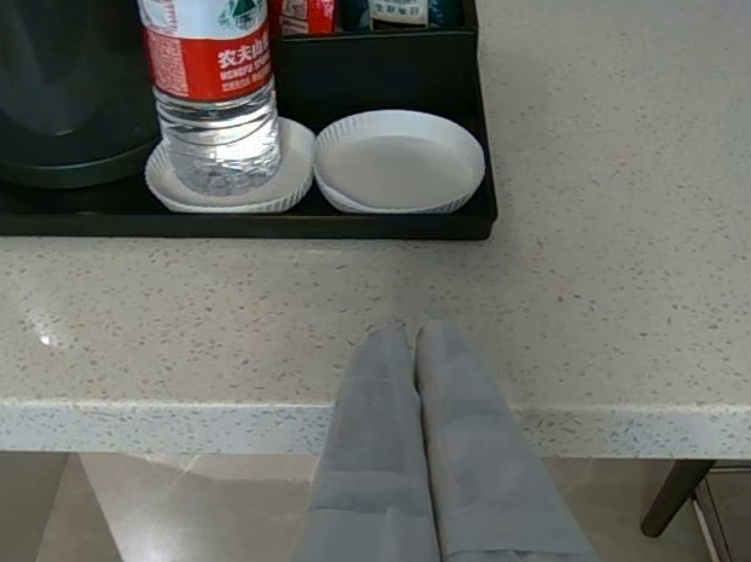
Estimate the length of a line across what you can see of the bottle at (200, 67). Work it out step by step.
Real size ≈ 6.0 cm
Edges: (152, 72), (270, 61)
Apparent size = √((270 − 152)² + (72 − 61)²) = 119 px
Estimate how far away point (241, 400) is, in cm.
35.9
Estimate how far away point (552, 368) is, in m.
0.369
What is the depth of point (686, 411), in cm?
35.1
